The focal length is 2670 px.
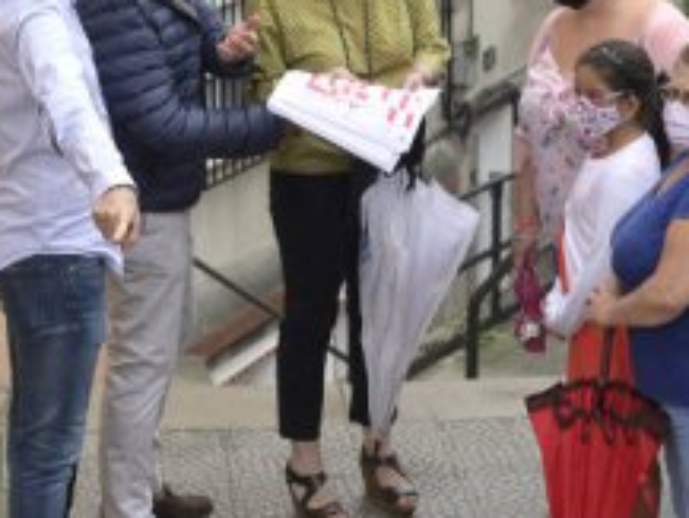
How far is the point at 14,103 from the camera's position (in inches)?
223

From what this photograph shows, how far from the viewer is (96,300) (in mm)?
5756

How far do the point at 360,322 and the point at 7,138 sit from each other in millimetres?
1534

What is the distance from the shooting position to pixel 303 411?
6.96m

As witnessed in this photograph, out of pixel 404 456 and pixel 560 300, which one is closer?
pixel 560 300

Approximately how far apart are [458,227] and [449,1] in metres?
13.9

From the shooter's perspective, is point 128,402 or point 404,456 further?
point 404,456

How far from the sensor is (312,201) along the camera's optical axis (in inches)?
266

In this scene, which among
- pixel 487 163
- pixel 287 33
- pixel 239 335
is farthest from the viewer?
pixel 487 163

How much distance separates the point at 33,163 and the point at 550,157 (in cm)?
162

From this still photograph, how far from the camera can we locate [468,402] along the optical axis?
27.1 feet

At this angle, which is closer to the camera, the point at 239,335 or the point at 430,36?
the point at 430,36

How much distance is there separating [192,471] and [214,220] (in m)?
8.84

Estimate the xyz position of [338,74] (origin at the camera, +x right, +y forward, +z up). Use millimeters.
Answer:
(-16, 6484, 445)

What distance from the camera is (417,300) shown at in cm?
688

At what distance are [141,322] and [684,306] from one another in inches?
58.4

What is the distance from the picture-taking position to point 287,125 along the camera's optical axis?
6492 mm

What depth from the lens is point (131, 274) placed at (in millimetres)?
6369

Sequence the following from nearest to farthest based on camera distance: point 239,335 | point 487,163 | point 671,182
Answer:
point 671,182 → point 239,335 → point 487,163

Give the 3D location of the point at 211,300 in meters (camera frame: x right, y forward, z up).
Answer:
(-0.80, 16.30, -0.25)

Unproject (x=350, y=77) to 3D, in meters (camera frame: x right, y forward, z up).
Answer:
(0.02, 6.50, 0.44)

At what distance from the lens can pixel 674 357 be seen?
5680mm

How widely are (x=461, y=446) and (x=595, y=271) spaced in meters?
1.95
